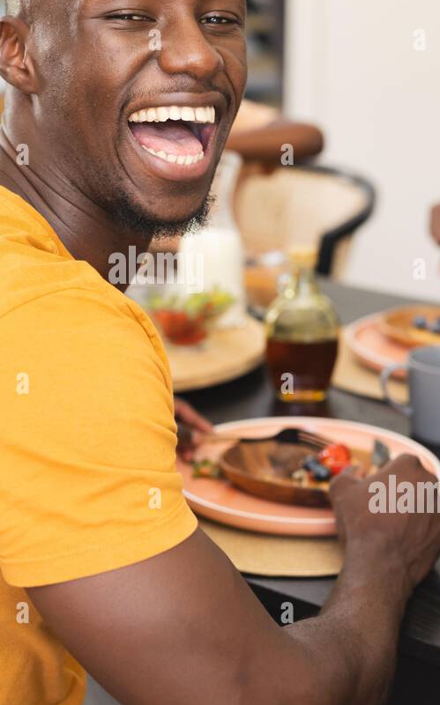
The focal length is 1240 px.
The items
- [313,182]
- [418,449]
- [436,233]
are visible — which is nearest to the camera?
[418,449]

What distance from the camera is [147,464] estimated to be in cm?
81

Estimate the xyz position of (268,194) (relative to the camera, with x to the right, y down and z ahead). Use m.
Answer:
(0.10, -0.33, 2.57)

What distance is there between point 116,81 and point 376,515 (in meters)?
0.44

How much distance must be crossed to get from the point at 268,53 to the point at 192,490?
6.63m

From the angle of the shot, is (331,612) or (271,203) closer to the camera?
(331,612)

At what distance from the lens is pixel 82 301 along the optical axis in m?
0.84

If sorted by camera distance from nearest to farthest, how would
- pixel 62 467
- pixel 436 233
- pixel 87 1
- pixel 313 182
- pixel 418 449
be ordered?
pixel 62 467
pixel 87 1
pixel 418 449
pixel 436 233
pixel 313 182

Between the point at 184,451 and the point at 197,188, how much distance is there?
0.38 m

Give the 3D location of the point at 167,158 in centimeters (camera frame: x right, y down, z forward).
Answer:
(-4, -16, 101)

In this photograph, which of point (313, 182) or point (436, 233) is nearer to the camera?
point (436, 233)

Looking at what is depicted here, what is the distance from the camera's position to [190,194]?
1.05m

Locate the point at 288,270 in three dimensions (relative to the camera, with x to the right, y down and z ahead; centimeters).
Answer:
(11, -13, 200)

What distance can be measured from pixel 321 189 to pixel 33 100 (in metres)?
1.51

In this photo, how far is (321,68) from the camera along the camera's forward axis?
12.6 ft

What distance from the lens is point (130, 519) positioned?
786mm

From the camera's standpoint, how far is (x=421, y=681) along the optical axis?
40.9 inches

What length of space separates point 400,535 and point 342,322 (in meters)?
0.74

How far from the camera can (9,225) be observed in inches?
36.9

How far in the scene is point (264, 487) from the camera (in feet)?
4.00

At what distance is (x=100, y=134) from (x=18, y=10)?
0.15 m

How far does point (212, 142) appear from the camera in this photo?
105 centimetres

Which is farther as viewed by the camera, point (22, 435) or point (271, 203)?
point (271, 203)
